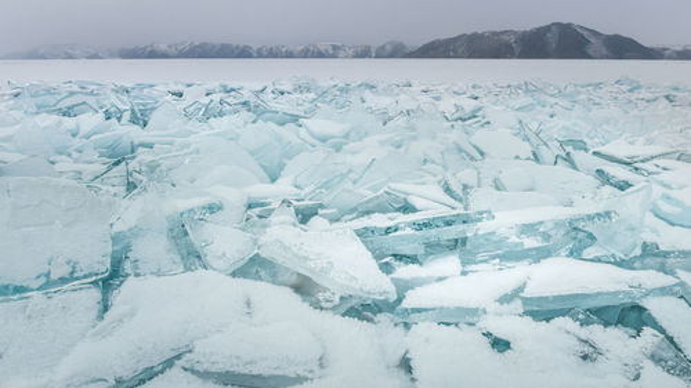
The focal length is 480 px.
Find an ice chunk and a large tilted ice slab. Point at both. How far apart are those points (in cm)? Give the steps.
Ice chunk: pixel (588, 285), depth ≈ 201.5 cm
Large tilted ice slab: pixel (534, 289), depth ≈ 201.3 cm
Difference in the image plane ≈ 22.9 cm
Depth difference = 201.5 − 201.3 = 0.2 cm
Total distance = √(difference in the image plane² + depth difference²) = √(22.9² + 0.2²) = 22.9 cm
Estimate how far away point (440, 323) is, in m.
1.940
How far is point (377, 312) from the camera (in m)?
2.053
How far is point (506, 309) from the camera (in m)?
1.974
